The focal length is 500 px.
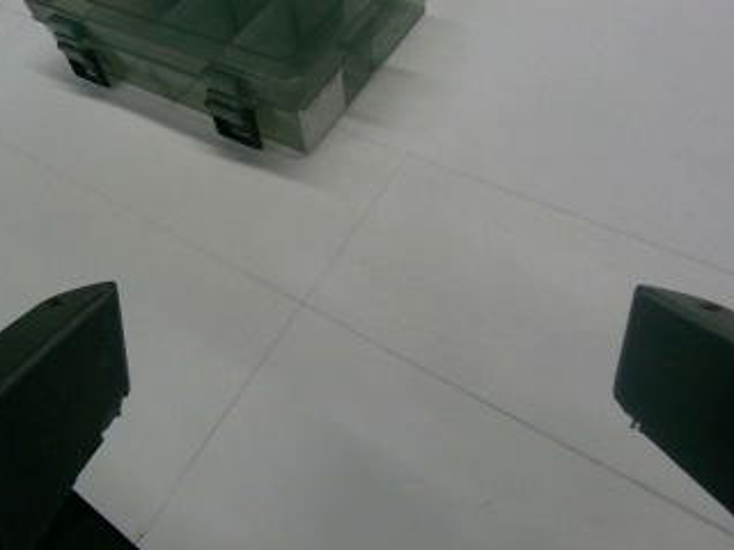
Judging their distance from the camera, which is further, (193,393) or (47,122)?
(47,122)

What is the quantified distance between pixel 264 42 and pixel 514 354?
190 millimetres

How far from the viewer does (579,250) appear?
21.9 centimetres

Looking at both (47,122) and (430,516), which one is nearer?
(430,516)

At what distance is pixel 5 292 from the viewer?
22.8cm

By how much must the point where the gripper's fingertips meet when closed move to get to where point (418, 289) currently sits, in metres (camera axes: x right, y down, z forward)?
(0.023, 0.000, 0.101)

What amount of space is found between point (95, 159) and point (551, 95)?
0.810 feet

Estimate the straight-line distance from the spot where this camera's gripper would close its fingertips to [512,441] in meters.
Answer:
0.103

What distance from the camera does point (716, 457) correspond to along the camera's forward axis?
79 millimetres

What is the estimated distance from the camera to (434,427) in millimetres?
187

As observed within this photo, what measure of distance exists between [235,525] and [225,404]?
0.146 ft

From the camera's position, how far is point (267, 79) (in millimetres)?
214

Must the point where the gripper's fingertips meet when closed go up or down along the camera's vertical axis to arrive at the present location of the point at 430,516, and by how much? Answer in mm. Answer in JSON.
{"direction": "down", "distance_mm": 77}

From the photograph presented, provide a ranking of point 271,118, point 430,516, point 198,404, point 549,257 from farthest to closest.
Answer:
point 271,118 > point 549,257 > point 198,404 > point 430,516

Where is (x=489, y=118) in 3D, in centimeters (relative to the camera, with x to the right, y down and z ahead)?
(6.1, -7.9, 25.7)

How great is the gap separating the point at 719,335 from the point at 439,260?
14.6 cm

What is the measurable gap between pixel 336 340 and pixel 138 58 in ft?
0.606

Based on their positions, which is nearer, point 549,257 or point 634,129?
point 549,257

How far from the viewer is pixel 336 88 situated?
0.795 ft

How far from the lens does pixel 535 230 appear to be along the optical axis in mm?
225

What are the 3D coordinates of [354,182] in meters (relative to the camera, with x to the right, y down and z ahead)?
(-0.007, -0.045, 0.244)

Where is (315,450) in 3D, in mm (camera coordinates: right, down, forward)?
(-20, 66, 186)

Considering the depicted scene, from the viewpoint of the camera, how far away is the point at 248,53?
22.3 cm

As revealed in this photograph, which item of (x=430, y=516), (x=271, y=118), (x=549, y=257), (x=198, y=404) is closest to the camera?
(x=430, y=516)

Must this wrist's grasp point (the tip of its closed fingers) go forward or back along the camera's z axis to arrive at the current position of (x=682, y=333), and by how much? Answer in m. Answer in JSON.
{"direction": "back", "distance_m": 0.029}

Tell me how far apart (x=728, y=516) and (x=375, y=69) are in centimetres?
24.5

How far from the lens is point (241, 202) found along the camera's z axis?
24.3cm
